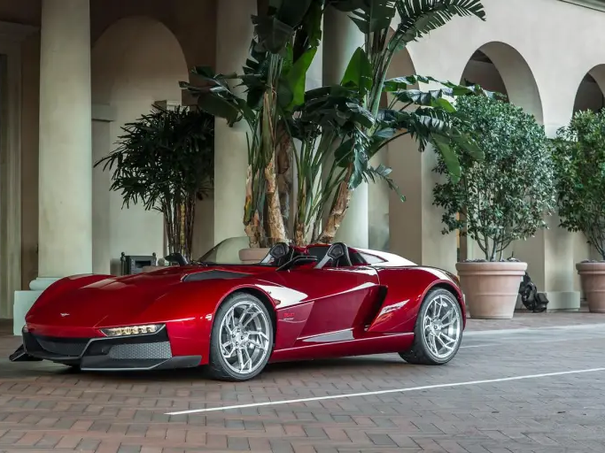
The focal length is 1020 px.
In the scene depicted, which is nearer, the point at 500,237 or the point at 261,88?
the point at 261,88

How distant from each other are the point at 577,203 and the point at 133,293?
10967mm

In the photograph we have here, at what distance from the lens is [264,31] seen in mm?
10705

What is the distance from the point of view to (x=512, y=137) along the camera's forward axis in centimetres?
1460

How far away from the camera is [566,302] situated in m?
17.2

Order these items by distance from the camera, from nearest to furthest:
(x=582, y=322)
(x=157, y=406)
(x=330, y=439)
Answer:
(x=330, y=439)
(x=157, y=406)
(x=582, y=322)

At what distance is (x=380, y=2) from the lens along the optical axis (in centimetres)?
1141

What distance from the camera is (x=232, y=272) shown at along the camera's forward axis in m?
7.26

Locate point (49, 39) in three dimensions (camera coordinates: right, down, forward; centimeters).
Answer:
(-283, -210, 1137)

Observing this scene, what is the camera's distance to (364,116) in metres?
11.0

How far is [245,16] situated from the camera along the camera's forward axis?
13.0 metres

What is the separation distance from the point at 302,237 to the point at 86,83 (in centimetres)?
303

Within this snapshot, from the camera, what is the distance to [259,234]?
11.8m

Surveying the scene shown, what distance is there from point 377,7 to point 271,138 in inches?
74.6

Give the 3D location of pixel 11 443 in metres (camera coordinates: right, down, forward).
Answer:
(-1.33, 0.99, 4.62)

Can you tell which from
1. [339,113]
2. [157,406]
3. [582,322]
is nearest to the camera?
[157,406]

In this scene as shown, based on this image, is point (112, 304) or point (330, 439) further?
point (112, 304)

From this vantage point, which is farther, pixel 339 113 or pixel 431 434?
pixel 339 113

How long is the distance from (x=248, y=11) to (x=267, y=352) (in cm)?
698

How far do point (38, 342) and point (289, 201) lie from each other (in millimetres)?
5626

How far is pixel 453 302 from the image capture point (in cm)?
845

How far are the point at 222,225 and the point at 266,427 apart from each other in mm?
8072

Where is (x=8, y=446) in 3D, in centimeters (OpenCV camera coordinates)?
(-132, 99, 456)
